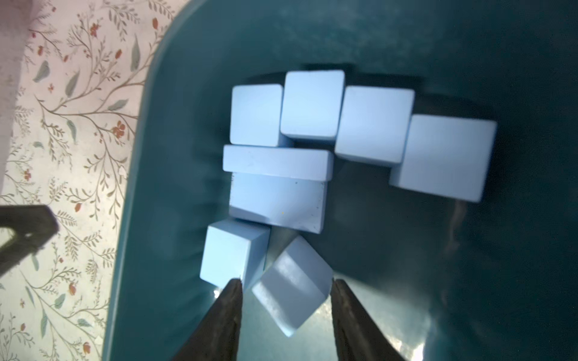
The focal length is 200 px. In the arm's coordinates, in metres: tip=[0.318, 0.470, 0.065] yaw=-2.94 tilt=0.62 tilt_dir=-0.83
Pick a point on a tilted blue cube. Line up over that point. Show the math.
Tilted blue cube: pixel (293, 300)
Where the gripper would land: (292, 285)
Error right in the image ≈ 0.001 m
Error up in the image ≈ -0.006 m
Image right, in the arm's axes = (cos(yaw), sin(yaw)) = (cos(-2.94), sin(-2.94)) = (-0.980, -0.200)
Image up, in the arm's axes = (-sin(yaw), cos(yaw)) = (0.200, -0.980)
Move = error right · image right + error up · image up = 0.001 · (-0.980, -0.200) + (-0.006) · (0.200, -0.980) = (-0.002, 0.006) m
Target = tip + move = (0.318, 0.470) + (-0.002, 0.006) = (0.316, 0.476) m
Distance to move = √((-0.002)² + 0.006²) = 0.006 m
Lined up already (within 0.02 m)? 0.006 < 0.02, so yes
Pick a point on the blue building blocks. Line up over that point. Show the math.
Blue building blocks: pixel (313, 106)
Where the gripper would land: (292, 285)
Error right in the image ≈ 0.010 m
Error up in the image ≈ 0.084 m
Image right, in the arm's axes = (cos(yaw), sin(yaw)) = (cos(-2.94), sin(-2.94)) = (-0.980, -0.200)
Image up, in the arm's axes = (-sin(yaw), cos(yaw)) = (0.200, -0.980)
Move = error right · image right + error up · image up = 0.010 · (-0.980, -0.200) + 0.084 · (0.200, -0.980) = (0.007, -0.084) m
Target = tip + move = (0.318, 0.470) + (0.007, -0.084) = (0.325, 0.386) m
Distance to move = √(0.007² + (-0.084)²) = 0.084 m
Lined up already (within 0.02 m)? 0.084 ≥ 0.02, so no
